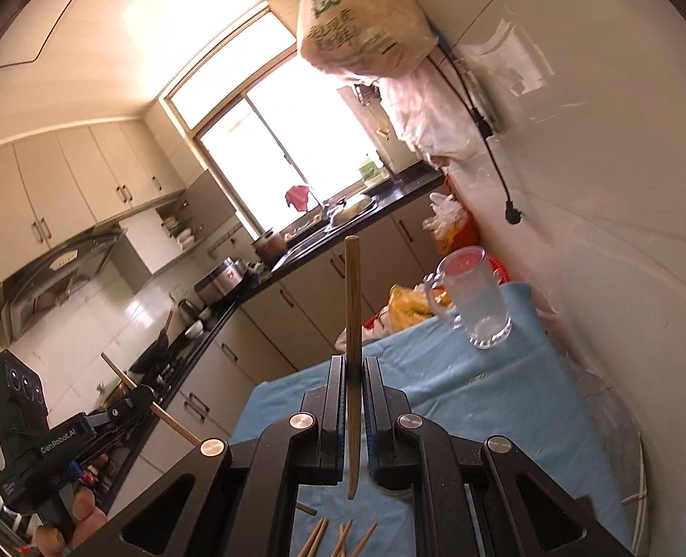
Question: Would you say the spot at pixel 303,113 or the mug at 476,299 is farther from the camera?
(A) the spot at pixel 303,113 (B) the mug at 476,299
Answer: A

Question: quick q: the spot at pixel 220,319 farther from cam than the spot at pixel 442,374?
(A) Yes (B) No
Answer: A

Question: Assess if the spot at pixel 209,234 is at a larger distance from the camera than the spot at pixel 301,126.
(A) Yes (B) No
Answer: A

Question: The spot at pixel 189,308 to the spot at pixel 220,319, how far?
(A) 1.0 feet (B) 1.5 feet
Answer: B

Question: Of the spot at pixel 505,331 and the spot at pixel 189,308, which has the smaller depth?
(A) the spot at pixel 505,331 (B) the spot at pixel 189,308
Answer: A

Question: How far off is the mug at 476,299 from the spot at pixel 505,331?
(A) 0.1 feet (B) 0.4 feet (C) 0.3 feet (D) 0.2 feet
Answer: C

